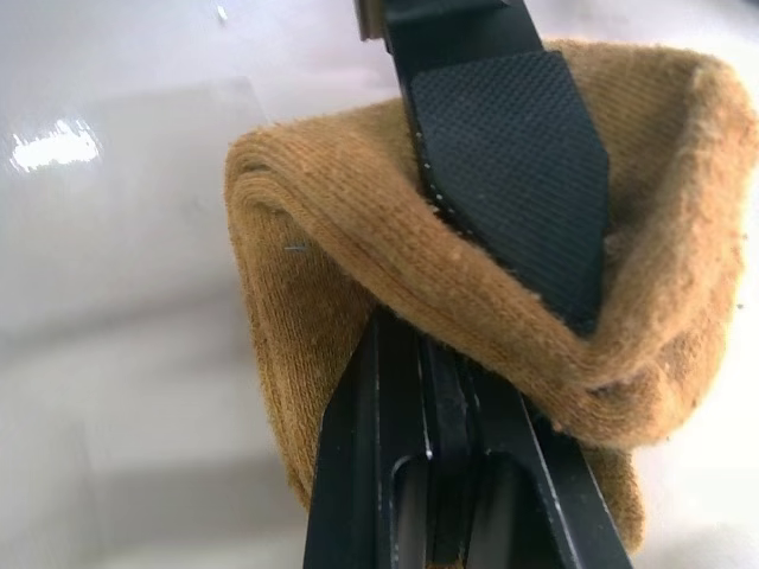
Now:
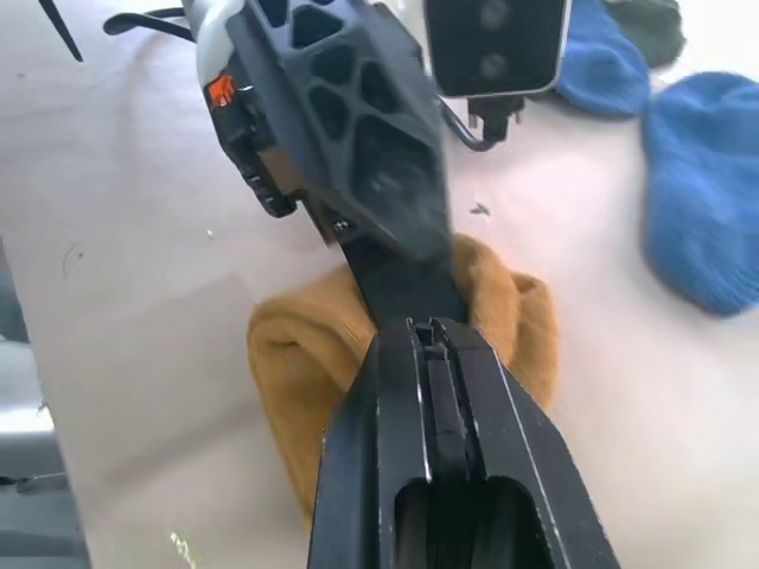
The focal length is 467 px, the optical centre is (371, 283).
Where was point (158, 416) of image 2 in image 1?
[88, 293]
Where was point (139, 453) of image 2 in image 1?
[48, 338]
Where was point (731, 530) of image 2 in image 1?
out of view
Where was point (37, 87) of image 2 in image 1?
out of view
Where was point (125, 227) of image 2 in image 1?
[104, 20]
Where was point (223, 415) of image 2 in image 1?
[182, 314]
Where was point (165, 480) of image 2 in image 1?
[77, 387]
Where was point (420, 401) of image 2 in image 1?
on the gripper
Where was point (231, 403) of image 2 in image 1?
[198, 301]
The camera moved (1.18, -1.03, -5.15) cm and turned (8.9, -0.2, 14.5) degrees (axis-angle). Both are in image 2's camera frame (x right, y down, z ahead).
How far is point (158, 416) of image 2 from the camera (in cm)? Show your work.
In image 1: (88, 293)
Lens distortion: small
Without the rotation = (88, 293) rotated by (-8.9, 0.2, -14.5) degrees = (104, 438)
Parallax in x = 104 - 158 = -54 px
Pixels from centre = 104 - 371 = -267 px
Depth = (focal length × move right - pixels from centre × move ahead) / parallax = (467 × 1.18 - (-267) × (-5.15)) / (-54) = (551.06 - 1375.05) / (-54) = -823.99 / (-54) = 15.3 cm
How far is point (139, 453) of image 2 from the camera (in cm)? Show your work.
In image 1: (48, 338)
Lens distortion: small
Without the rotation = (48, 338) rotated by (-8.9, 0.2, -14.5) degrees = (70, 496)
Parallax in x = 70 - 139 = -69 px
Pixels from centre = 70 - 371 = -301 px
Depth = (focal length × move right - pixels from centre × move ahead) / parallax = (467 × 1.18 - (-301) × (-5.15)) / (-69) = (551.06 - 1550.15) / (-69) = -999.09 / (-69) = 14.5 cm
